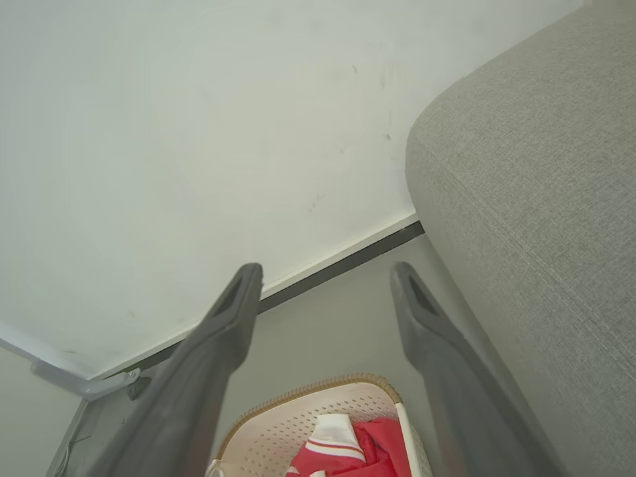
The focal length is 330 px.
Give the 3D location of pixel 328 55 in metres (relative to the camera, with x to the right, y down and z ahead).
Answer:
(0.018, -0.293, 0.532)

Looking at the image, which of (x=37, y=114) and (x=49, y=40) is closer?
(x=49, y=40)

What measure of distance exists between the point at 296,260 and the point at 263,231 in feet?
0.349

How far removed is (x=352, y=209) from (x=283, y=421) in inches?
16.85

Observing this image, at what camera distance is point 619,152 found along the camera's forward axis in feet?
0.663

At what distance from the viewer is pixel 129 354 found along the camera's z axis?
0.935 meters

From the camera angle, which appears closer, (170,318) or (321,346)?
(321,346)

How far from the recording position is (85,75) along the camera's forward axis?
0.538m

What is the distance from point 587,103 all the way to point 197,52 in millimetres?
524

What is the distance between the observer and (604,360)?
0.532 ft

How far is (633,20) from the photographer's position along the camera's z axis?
27.4 cm

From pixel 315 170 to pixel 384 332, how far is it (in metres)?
0.350

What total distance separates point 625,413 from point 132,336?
1022 millimetres

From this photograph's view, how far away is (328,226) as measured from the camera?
0.716m

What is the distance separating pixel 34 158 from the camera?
23.90 inches

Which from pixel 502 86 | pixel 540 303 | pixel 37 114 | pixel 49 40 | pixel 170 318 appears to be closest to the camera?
pixel 540 303

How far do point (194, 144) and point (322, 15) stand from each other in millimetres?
303

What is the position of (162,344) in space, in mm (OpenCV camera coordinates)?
(-441, 302, 909)

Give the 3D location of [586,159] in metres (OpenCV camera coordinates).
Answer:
(0.192, -0.057, 0.217)

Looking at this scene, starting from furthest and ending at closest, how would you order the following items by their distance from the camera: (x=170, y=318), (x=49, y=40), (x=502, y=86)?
1. (x=170, y=318)
2. (x=49, y=40)
3. (x=502, y=86)

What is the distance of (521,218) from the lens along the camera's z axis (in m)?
0.238

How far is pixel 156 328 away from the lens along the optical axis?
0.881 metres

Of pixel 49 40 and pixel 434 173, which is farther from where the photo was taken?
pixel 49 40
